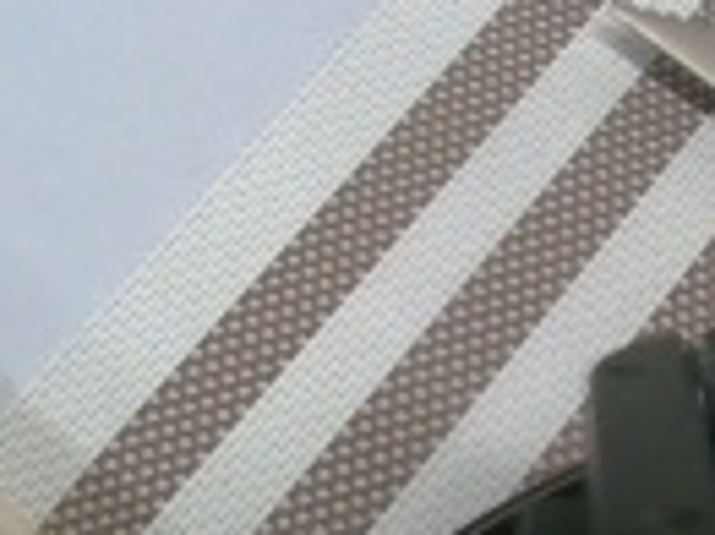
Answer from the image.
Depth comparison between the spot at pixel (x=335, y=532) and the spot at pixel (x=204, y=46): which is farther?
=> the spot at pixel (x=204, y=46)
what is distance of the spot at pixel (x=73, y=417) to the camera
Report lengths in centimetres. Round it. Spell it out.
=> sixteen centimetres
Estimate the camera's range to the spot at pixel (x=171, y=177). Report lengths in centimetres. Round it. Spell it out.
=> seventeen centimetres
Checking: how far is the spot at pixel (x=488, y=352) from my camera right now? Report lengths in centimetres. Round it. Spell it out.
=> sixteen centimetres
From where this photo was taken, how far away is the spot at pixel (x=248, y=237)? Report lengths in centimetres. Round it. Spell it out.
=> seventeen centimetres
